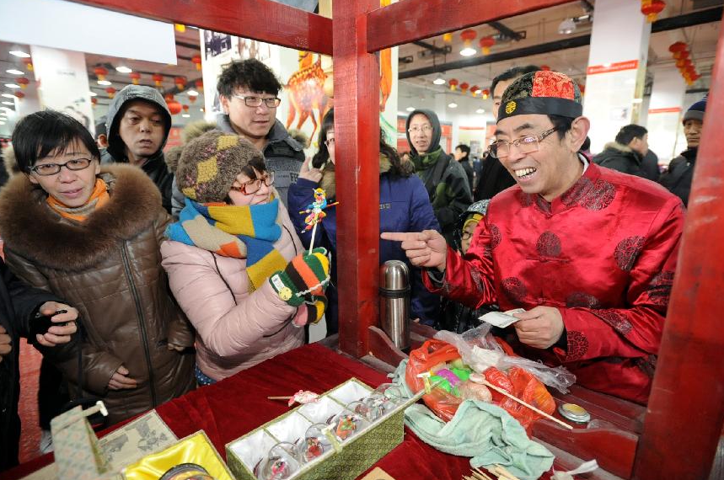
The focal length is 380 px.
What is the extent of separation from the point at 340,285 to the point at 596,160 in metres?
3.68

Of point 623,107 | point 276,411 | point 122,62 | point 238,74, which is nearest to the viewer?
point 276,411

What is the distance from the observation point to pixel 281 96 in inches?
173

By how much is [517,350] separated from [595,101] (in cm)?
638

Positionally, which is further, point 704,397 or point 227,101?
point 227,101

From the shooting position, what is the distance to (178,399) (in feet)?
3.86

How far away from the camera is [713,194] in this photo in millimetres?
656

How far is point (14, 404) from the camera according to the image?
4.77 feet

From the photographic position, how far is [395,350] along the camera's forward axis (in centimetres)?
134

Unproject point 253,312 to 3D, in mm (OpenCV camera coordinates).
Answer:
(-363, 241, 1276)

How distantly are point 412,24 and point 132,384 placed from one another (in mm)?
1748

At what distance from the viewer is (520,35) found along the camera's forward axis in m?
9.84

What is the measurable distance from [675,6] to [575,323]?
9.81 metres

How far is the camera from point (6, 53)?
3.16 ft

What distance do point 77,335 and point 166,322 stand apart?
35 centimetres

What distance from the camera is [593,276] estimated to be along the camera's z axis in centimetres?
132

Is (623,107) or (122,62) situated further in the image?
(122,62)

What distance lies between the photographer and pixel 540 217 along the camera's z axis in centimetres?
147

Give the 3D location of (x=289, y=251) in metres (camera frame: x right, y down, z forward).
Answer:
(-0.33, 0.05, 1.72)

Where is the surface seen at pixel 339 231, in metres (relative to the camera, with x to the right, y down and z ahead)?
(-0.08, -0.03, 1.40)

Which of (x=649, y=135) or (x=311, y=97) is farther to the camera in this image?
(x=649, y=135)

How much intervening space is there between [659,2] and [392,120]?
157 inches

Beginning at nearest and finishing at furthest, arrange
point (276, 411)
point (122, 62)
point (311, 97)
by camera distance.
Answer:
point (276, 411), point (311, 97), point (122, 62)
